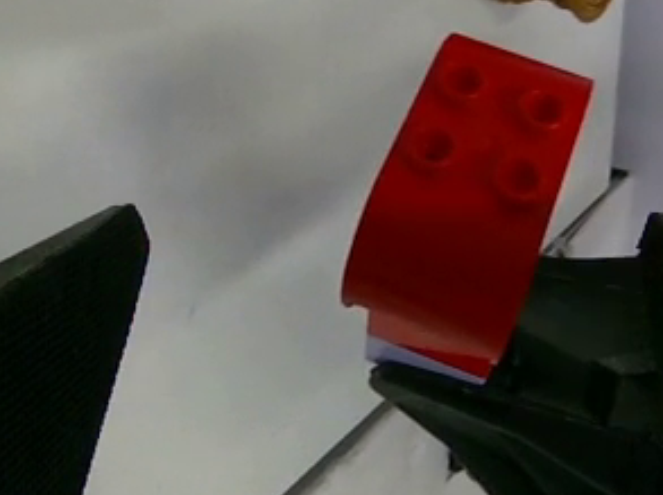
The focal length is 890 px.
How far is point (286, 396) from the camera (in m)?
0.372
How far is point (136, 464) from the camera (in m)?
0.295
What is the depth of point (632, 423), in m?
0.204
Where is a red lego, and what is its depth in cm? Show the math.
Location: (462, 197)
Endpoints: (381, 172), (544, 233)
Apparent size = sqrt((544 - 381)**2 + (233 - 172)**2) = 174 px
Actual size ~ 3.1 cm
Distance = focal length * actual size / apparent size = 890 * 3.1 / 174 = 15.9 cm
